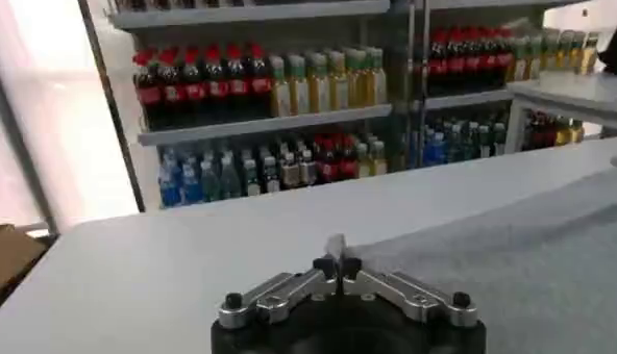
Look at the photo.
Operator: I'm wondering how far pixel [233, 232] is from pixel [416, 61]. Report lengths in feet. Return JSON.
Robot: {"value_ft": 3.1}
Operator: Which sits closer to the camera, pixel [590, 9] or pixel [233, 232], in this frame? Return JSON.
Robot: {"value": "pixel [233, 232]"}
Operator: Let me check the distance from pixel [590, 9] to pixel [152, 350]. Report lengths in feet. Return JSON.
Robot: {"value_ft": 6.8}
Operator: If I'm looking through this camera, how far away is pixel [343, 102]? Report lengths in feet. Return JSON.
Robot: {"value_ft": 4.1}
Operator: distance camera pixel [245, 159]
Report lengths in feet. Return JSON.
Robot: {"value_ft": 4.2}
